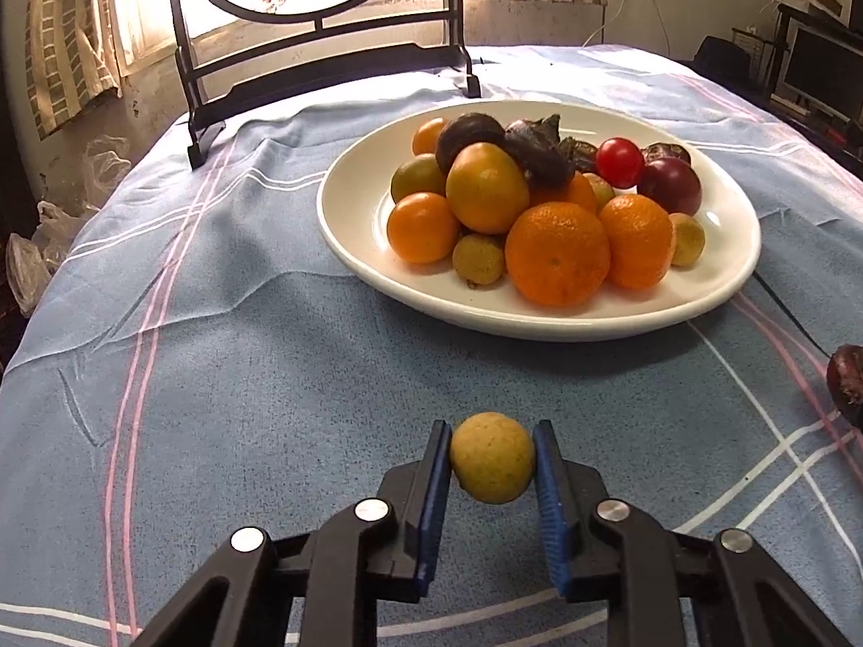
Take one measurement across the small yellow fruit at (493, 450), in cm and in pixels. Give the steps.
Real size ≈ 2.6 cm
Edges: (493, 412), (493, 504)
Apparent size = 504 − 412 = 92 px
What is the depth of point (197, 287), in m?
0.20
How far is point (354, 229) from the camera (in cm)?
20.3
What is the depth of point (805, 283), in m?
0.20
